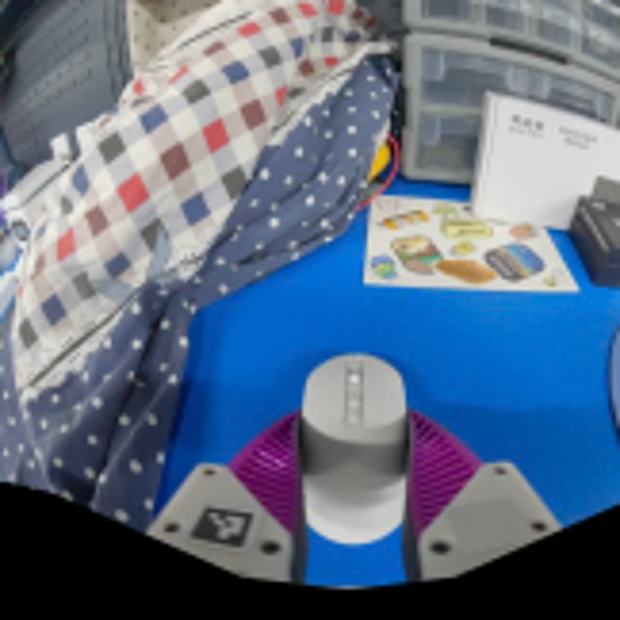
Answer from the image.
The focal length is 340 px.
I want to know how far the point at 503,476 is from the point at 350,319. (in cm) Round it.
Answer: 18 centimetres or so.
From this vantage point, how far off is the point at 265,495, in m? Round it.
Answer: About 0.09 metres.
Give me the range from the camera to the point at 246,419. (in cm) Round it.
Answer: 21 centimetres, roughly.
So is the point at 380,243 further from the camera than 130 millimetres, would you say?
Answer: Yes.
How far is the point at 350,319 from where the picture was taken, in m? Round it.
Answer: About 0.26 metres from the camera.
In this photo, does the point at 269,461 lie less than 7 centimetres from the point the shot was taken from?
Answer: No.
